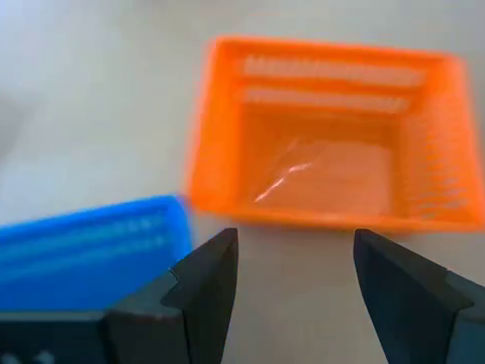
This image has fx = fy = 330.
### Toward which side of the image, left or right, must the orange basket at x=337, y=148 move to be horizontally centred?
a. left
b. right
a

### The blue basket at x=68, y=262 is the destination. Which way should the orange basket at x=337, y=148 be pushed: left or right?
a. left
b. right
a

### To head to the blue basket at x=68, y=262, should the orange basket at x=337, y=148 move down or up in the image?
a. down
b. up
a

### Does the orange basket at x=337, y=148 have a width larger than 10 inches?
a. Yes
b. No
b

